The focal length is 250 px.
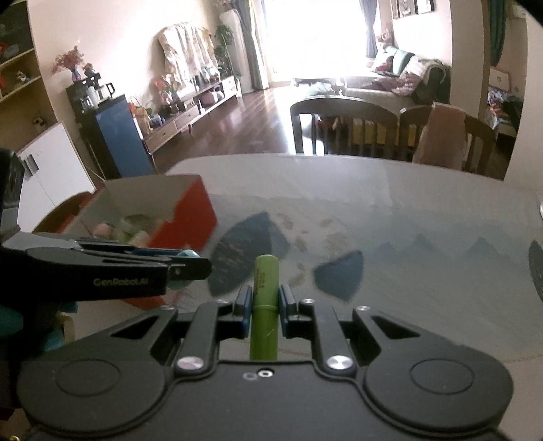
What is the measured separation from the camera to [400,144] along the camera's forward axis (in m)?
0.86

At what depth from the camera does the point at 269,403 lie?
0.05 m

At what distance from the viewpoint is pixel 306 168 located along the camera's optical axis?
569 mm

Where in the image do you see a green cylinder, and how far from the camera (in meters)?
(265,299), 0.131 meters

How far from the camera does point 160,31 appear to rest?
7.854 feet

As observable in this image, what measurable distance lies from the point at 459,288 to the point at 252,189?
1.454 ft

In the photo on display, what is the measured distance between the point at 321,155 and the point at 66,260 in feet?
1.95

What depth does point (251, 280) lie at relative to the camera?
14.62 inches

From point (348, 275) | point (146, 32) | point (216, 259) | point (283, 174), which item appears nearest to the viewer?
point (348, 275)

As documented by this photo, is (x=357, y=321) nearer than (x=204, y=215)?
Yes

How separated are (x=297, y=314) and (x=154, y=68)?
3.59m

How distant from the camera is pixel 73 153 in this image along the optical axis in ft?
5.05

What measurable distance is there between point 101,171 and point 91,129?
18.07 inches

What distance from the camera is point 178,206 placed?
0.36 m

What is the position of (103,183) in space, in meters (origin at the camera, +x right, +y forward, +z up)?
(-0.380, 0.489, 0.116)

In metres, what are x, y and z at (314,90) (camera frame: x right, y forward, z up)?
(0.484, 2.275, 1.468)

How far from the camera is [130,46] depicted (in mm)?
2053

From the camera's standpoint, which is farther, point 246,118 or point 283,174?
point 246,118
